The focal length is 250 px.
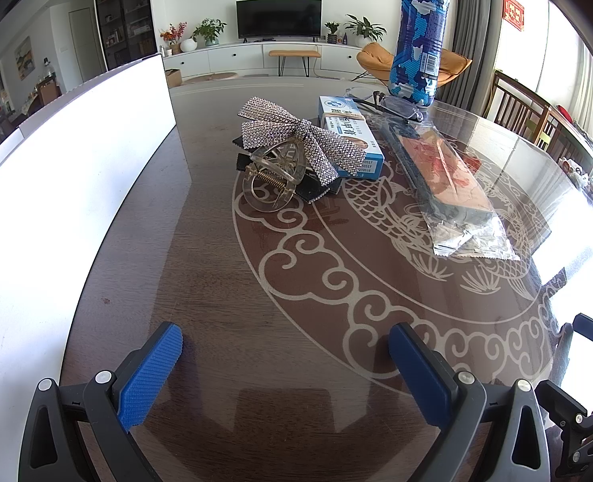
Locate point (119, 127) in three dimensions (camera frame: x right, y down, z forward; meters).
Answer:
(-0.144, -0.097, 0.148)

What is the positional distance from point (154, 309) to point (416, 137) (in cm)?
28.3

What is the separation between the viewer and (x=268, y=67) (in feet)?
6.867

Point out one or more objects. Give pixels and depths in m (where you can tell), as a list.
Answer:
- sparkly bow [294,137]: 0.140 m
- white board [70,177]
- blue box [350,137]

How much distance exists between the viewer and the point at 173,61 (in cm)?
196.6

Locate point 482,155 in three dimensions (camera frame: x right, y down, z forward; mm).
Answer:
(267, -125, 261)

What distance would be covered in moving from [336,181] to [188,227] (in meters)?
0.112

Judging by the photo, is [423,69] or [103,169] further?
[423,69]

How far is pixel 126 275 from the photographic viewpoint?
0.411 ft

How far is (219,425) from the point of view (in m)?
0.081

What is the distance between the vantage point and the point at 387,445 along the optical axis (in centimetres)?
7.6

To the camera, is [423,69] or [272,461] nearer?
[272,461]

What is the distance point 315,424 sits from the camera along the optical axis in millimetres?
84

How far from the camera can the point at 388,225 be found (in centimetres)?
15.9

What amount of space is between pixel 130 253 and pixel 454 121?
0.493 metres

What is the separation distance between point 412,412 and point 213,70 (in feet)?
9.762

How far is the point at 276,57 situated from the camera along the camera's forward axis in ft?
6.585

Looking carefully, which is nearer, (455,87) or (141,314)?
(141,314)
